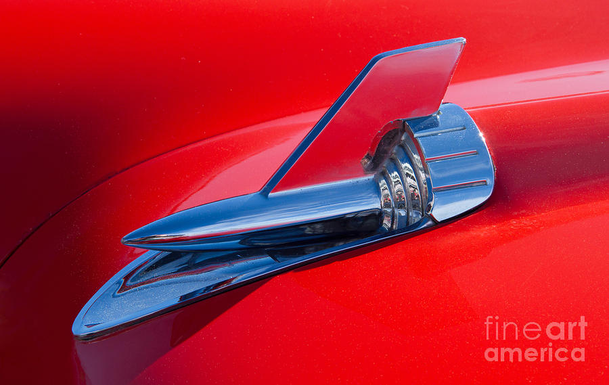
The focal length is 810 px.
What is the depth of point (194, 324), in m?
0.510
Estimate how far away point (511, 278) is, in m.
0.495
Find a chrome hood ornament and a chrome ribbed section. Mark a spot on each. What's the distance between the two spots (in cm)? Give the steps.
Chrome hood ornament: at (316, 194), depth ≈ 53.5 cm
Chrome ribbed section: at (402, 187), depth ≈ 53.1 cm
Offset across the image ≈ 5.7 cm
Depth offset = 53.5 − 53.1 = 0.4 cm
Distance = √(offset across the image² + depth offset²) = √(5.7² + 0.4²) = 5.7 cm
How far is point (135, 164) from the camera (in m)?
0.649
